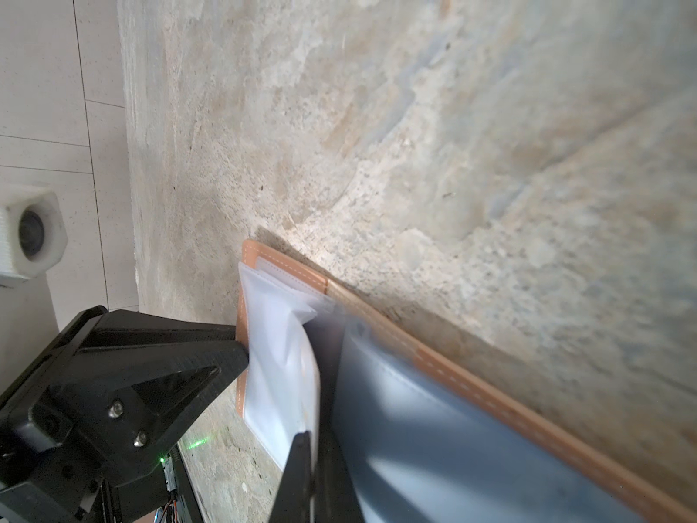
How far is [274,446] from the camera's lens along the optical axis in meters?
0.14

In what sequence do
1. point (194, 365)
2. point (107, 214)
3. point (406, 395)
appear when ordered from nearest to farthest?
point (406, 395) < point (194, 365) < point (107, 214)

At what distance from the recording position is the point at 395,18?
0.281ft

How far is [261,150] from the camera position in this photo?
0.14m

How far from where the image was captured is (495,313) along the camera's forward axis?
0.07m

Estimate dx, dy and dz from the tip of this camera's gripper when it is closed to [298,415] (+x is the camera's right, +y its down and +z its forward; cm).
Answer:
(-0.9, 0.3, 2.7)

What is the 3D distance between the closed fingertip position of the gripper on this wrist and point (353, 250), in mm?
62

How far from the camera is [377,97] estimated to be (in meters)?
0.09

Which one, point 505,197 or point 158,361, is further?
point 158,361

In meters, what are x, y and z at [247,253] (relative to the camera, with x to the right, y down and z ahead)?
(-0.054, -0.003, 0.150)

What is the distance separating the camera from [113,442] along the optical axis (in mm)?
123

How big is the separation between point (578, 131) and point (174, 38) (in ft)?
0.88

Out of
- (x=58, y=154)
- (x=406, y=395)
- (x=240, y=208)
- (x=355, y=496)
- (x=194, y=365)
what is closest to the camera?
(x=355, y=496)

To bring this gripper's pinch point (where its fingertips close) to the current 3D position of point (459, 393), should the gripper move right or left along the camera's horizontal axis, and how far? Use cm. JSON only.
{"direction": "right", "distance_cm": 4.0}

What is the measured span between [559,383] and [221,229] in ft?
0.59

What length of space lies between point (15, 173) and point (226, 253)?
1.511ft

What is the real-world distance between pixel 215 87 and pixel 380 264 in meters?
0.15

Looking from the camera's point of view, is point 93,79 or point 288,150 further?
point 93,79

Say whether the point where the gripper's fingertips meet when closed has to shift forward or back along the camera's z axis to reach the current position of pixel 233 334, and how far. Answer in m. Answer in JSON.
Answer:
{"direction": "forward", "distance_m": 0.067}

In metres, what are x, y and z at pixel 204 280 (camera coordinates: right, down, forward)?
(-0.112, 0.014, 0.217)

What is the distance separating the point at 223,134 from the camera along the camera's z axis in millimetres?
170

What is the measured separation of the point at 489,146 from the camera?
0.233 feet

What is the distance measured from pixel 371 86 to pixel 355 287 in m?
0.06

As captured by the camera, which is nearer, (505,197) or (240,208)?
(505,197)

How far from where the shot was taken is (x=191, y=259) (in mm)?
237

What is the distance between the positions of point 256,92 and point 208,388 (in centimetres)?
14.0

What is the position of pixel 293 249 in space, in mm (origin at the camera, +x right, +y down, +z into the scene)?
(-25, -5, 128)
